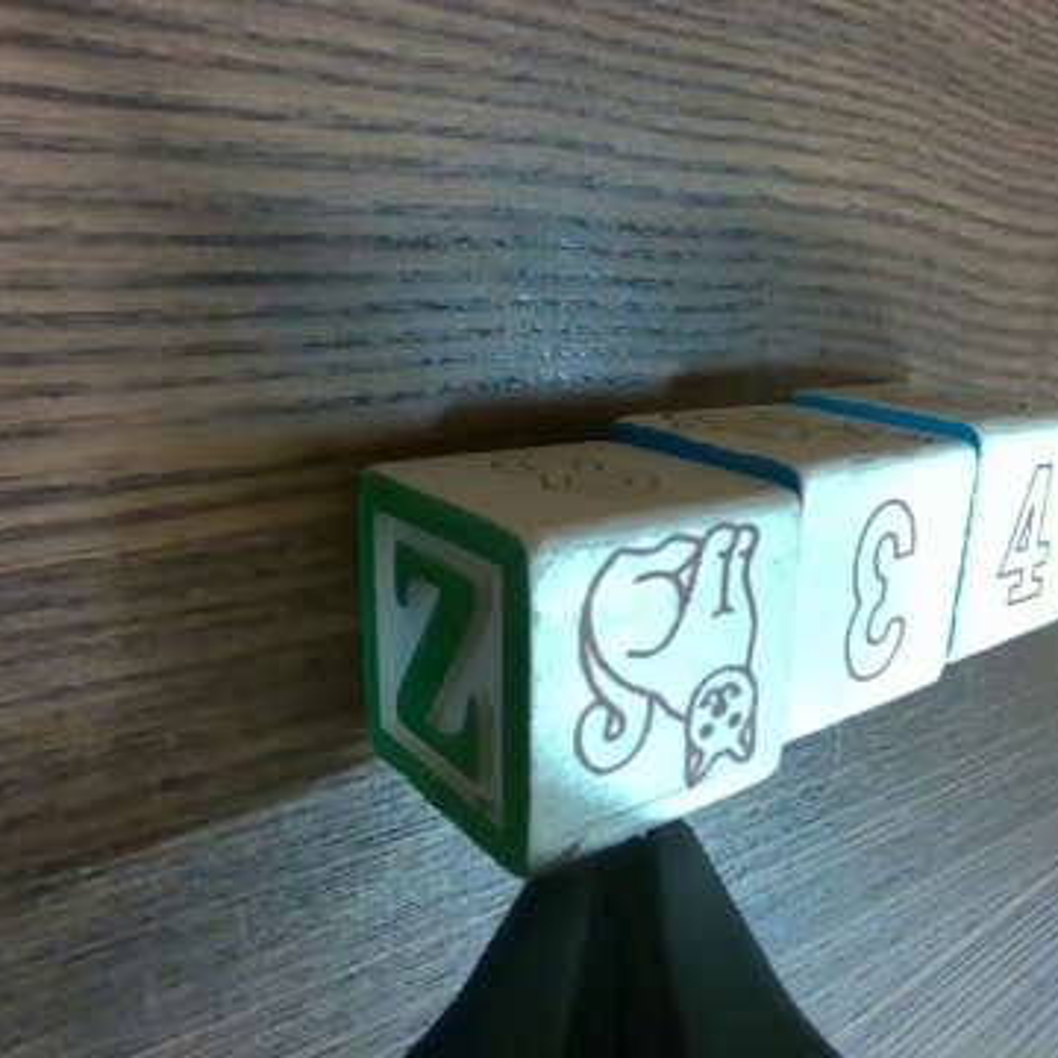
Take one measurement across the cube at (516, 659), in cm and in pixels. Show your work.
Physical size ≈ 4.0 cm
Endpoints: (365, 667), (787, 647)
Size in the image = √((787 − 365)² + (667 − 647)²) = 422 px
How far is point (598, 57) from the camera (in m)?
0.10
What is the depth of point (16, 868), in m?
0.08
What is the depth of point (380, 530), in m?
0.09
